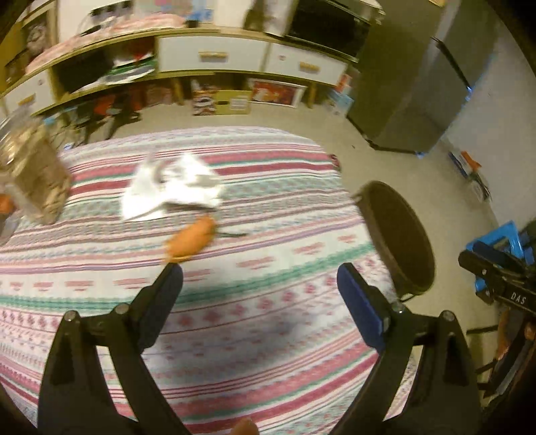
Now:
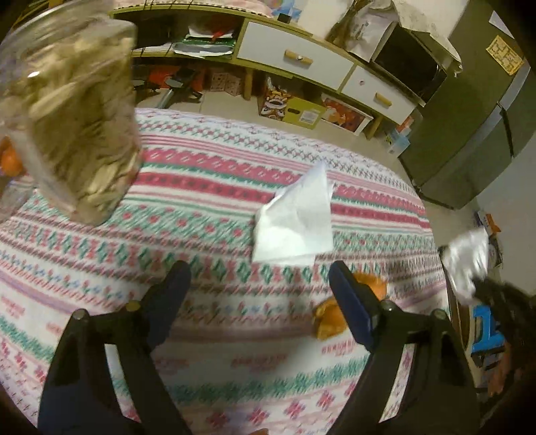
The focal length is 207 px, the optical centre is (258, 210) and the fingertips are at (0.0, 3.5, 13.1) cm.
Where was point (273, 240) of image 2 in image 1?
[132, 204]
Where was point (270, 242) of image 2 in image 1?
[131, 206]
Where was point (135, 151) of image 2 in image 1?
[66, 178]
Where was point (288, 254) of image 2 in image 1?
[143, 210]
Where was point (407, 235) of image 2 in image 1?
[282, 180]
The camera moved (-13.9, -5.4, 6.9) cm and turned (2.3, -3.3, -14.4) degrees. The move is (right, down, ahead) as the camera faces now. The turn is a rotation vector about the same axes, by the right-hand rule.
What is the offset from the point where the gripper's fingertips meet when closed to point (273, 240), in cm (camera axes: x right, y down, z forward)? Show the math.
Match in image 1: (132, 204)
Lens distortion: too large to triangulate
Estimated depth ≈ 14.2 cm
Right of the camera = (x − centre x) × depth / focal length = (273 − 258) × 14.2 / 207 = 1.0 cm
Down from the camera = (y − centre y) × depth / focal length = (240 − 210) × 14.2 / 207 = 2.1 cm
From the fingertips = (right, down, depth) − fingertips = (1.0, 2.1, 14.2) − (0.0, 3.5, 13.1) = (1.0, -1.4, 1.1) cm
Would the fingertips close on that exact spot? maybe
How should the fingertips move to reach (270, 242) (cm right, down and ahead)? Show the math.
Match in image 1: (131, 206)
Lens distortion: too large to triangulate
Estimated depth ≈ 14.2 cm
Right of the camera = (x − centre x) × depth / focal length = (270 − 258) × 14.2 / 207 = 0.8 cm
Down from the camera = (y − centre y) × depth / focal length = (242 − 210) × 14.2 / 207 = 2.2 cm
From the fingertips = (right, down, depth) − fingertips = (0.8, 2.2, 14.2) − (0.0, 3.5, 13.1) = (0.8, -1.3, 1.1) cm
Would the fingertips close on that exact spot? maybe
